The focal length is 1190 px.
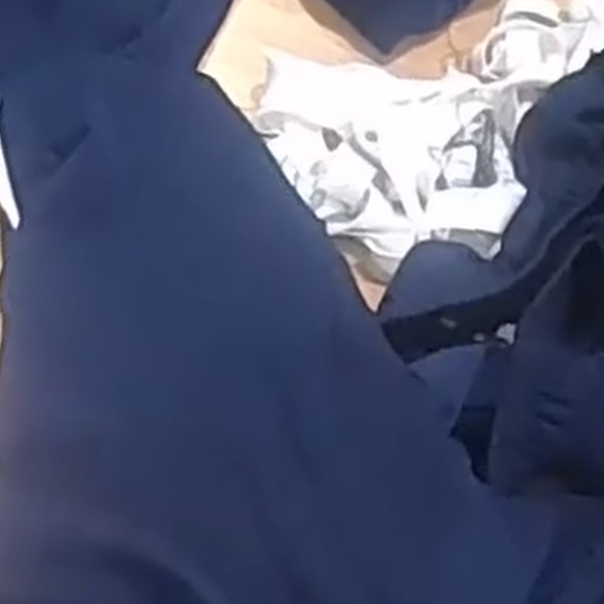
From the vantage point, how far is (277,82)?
64.4cm

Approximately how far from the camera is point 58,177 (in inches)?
23.77

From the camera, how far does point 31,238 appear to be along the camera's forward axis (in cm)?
58.6

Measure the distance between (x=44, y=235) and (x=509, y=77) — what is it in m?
0.255

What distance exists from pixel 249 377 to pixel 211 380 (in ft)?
0.056

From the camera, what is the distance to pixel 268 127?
0.633m

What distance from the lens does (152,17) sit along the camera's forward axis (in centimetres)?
68.1

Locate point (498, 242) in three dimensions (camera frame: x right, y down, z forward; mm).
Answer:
(99, -30, 595)

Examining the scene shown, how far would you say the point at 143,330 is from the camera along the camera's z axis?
22.00 inches

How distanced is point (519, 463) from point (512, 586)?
6.9cm

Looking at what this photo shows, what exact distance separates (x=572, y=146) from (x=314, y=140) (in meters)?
0.136

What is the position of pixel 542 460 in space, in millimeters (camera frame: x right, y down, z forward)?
(103, 68, 515)

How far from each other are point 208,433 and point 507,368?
0.431ft

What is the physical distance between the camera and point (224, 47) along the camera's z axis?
0.671 meters

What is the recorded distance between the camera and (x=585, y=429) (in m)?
0.515

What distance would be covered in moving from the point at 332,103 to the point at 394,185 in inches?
2.50

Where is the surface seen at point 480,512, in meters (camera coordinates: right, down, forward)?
(0.070, 0.081, 0.472)

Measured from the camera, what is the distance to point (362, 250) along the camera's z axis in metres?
0.597
